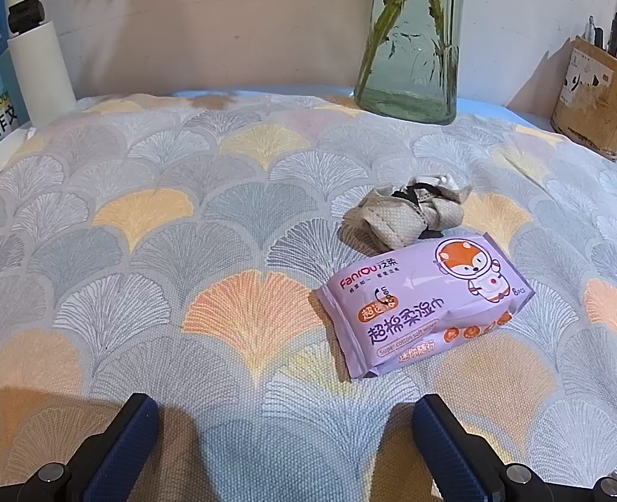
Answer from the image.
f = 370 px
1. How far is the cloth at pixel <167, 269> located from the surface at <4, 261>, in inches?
Approximately 4.2 inches
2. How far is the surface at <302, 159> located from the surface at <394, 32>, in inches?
Approximately 6.1 inches
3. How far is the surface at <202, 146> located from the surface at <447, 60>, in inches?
Approximately 8.6 inches
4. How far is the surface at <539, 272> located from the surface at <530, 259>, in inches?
Approximately 0.4 inches
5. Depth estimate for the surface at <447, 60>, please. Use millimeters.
Approximately 272 millimeters
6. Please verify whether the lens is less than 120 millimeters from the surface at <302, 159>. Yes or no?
No
